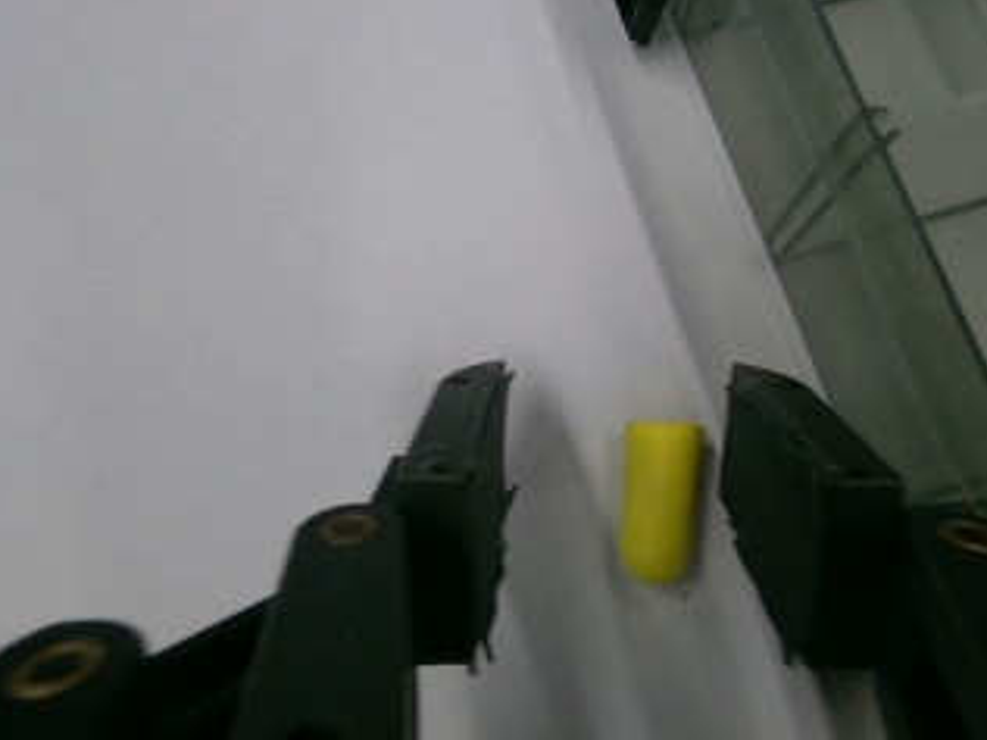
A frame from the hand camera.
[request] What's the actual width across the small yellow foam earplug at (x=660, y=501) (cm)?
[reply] 1.2 cm.
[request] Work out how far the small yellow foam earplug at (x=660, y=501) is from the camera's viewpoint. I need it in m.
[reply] 0.102 m.
